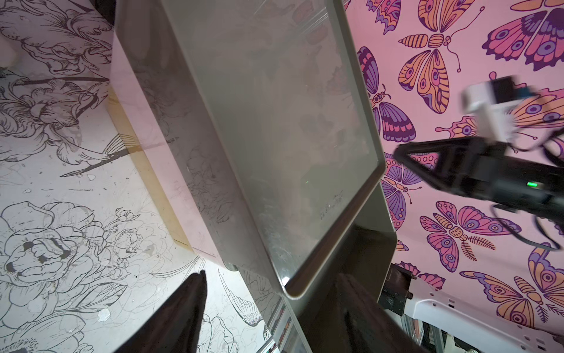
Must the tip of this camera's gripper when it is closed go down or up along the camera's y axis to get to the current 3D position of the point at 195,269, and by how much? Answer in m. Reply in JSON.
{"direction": "down", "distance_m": 0.078}

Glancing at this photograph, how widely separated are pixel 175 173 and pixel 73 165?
0.151 meters

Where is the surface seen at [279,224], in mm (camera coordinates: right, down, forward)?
(4, 29, 120)

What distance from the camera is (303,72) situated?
0.484 feet

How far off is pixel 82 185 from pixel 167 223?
0.311 feet

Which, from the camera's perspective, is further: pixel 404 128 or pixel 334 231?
pixel 404 128

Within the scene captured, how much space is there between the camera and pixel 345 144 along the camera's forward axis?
0.180 m

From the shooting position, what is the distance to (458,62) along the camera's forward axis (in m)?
0.498

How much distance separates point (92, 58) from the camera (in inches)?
9.27

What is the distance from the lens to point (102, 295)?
0.715 ft

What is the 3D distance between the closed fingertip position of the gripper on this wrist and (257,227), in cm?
2.6

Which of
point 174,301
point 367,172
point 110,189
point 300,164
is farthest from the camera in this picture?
point 110,189

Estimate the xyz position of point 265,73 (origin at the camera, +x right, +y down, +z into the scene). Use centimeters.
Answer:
(-0.5, -5.6, 12.0)

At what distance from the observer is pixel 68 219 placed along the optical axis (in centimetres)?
20.7

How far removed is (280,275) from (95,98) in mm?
280

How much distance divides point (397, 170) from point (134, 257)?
2.373ft

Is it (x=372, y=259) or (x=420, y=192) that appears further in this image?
(x=420, y=192)

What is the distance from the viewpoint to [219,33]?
4.00 inches

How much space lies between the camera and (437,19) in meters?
0.509

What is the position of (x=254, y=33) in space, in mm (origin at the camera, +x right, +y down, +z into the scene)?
(-11, -77, 118)

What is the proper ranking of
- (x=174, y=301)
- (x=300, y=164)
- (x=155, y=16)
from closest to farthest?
(x=174, y=301), (x=155, y=16), (x=300, y=164)

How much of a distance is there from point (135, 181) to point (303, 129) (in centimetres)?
22.6

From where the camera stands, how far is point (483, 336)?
35.7 cm

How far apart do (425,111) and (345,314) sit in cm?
66.8

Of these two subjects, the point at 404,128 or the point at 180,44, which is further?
the point at 404,128

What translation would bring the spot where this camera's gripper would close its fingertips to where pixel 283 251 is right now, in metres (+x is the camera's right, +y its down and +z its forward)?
(0.006, -0.006, 0.025)

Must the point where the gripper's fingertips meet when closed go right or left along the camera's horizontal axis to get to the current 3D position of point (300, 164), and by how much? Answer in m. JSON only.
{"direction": "right", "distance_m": 0.019}
